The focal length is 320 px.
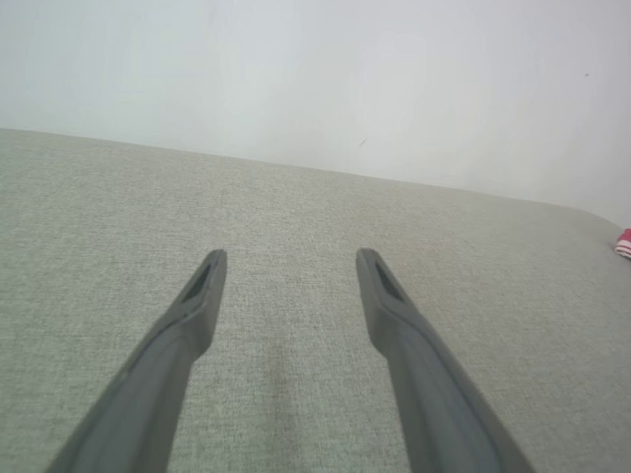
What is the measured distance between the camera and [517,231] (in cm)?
38.3

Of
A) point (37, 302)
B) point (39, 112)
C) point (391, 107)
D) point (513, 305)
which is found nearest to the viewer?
point (37, 302)

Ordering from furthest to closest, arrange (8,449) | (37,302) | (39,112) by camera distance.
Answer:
(39,112) → (37,302) → (8,449)

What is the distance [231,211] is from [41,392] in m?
0.168

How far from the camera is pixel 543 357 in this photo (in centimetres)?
21.5

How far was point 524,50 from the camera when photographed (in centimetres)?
55.5

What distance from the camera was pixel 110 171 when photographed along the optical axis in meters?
0.263

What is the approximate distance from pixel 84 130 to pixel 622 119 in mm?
1019

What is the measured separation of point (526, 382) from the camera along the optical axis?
0.635ft

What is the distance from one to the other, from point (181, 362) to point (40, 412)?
0.313 ft

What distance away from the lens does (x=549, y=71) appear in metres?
0.590

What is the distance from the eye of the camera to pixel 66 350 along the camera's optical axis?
0.131 meters

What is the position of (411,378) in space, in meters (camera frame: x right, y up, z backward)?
(0.020, -0.030, -0.066)

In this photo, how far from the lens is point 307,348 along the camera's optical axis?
0.552ft

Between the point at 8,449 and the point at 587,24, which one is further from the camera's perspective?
the point at 587,24

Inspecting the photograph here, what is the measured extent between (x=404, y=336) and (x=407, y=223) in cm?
25.8

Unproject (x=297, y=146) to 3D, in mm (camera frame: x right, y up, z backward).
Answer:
(-31, 155, -550)

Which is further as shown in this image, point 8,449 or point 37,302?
point 37,302

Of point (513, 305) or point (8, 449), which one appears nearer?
point (8, 449)

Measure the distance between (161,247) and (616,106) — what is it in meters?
0.893

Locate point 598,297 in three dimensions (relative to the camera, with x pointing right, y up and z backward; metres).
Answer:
(0.259, -0.056, -0.300)

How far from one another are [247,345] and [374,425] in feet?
0.236

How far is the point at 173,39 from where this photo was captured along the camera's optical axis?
1.372 ft
